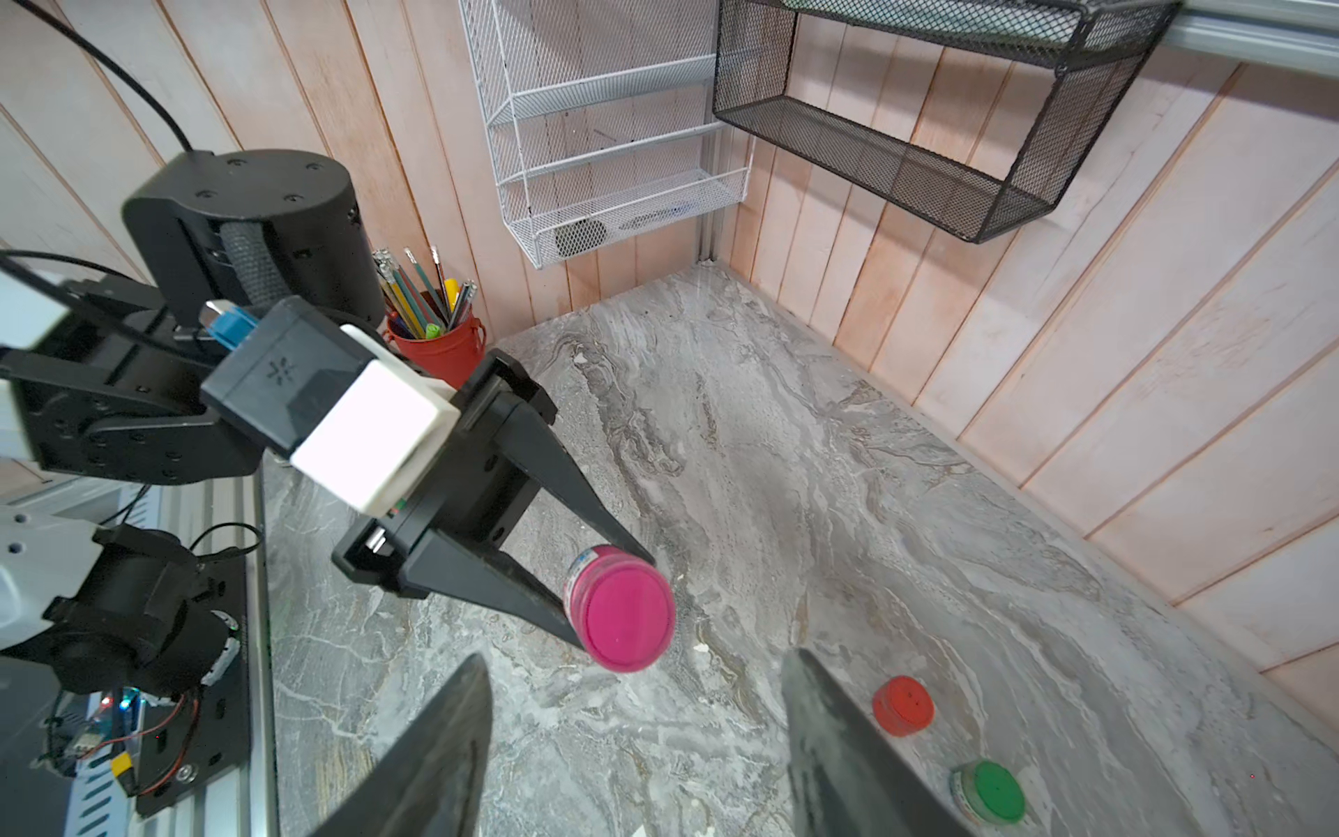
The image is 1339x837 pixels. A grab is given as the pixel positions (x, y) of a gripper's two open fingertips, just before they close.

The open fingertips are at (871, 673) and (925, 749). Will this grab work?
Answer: Yes

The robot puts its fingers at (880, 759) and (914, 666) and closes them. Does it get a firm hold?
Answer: Yes

